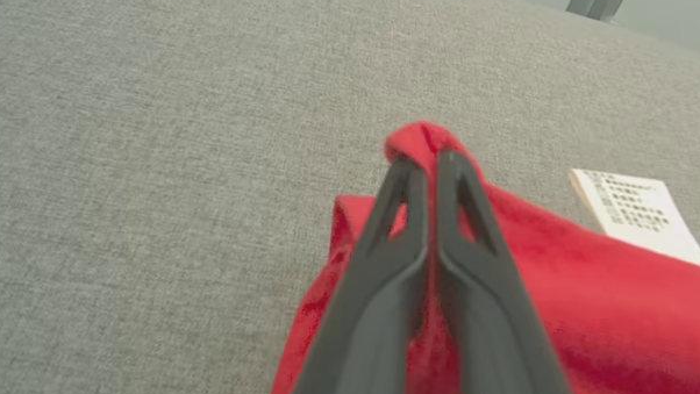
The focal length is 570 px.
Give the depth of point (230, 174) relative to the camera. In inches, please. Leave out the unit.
8.2
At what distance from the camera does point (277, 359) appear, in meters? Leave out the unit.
0.168
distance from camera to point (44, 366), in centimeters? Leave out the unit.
15.8
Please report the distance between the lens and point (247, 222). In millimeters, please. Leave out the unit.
196
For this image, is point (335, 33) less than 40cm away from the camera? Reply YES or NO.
YES
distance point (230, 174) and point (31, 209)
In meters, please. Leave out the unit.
0.061
